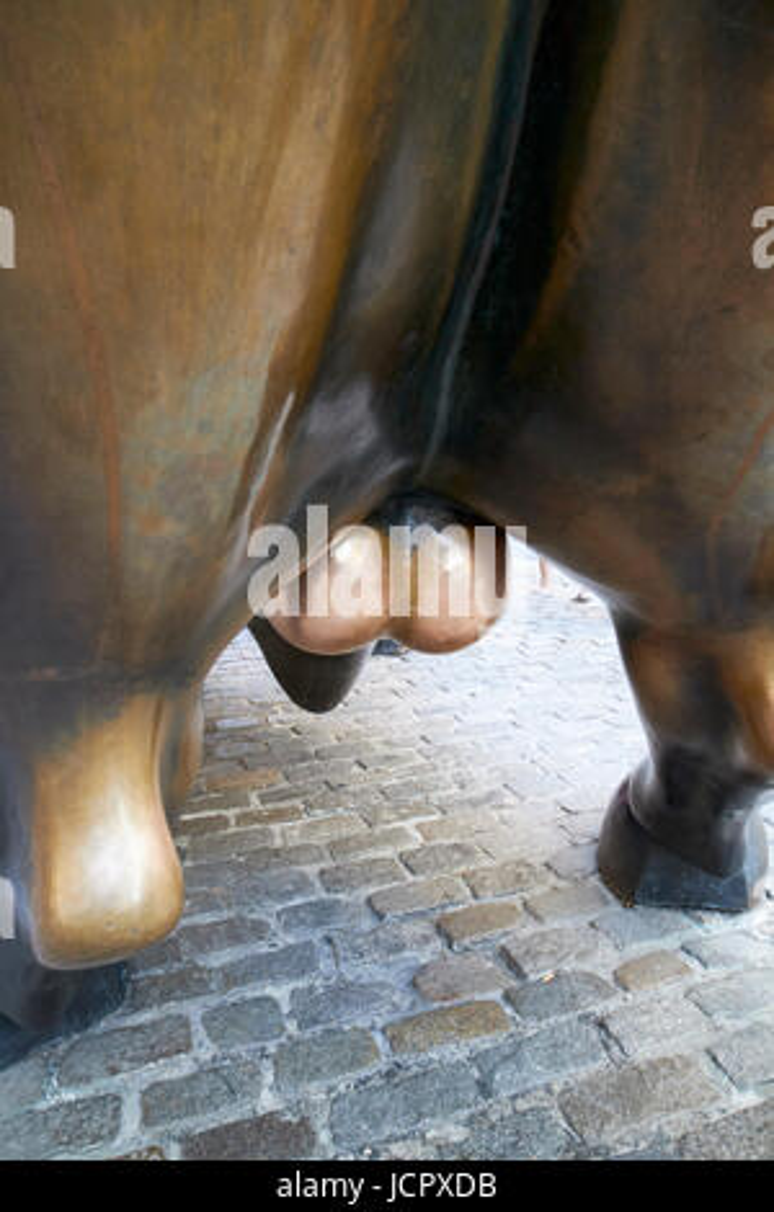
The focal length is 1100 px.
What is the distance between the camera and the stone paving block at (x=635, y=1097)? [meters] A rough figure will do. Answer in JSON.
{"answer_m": 1.6}
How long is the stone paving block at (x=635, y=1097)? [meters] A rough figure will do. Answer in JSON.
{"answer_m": 0.2}
